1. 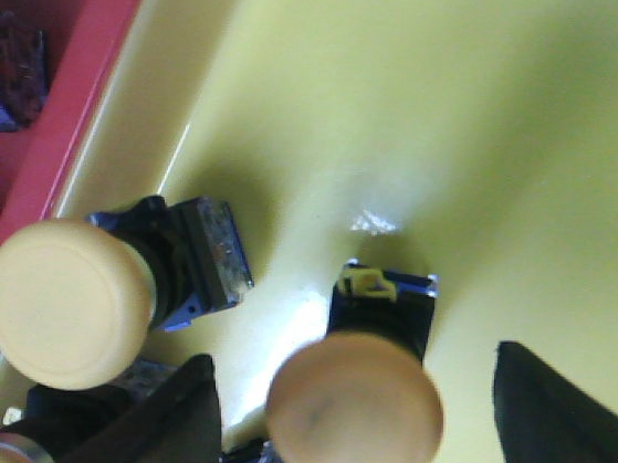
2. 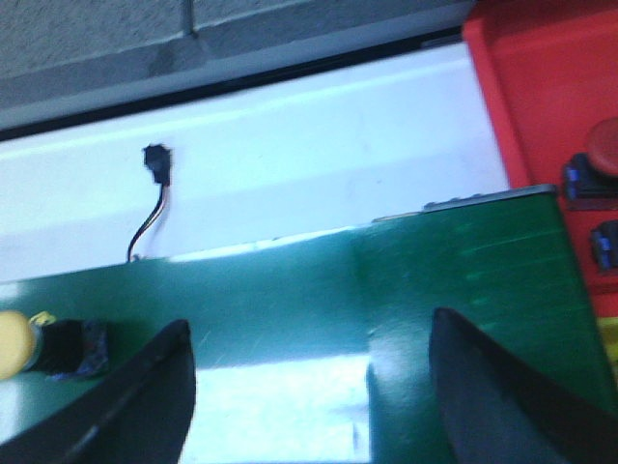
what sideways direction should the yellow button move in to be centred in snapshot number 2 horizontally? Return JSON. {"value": "right"}
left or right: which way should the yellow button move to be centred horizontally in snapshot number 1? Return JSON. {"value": "right"}
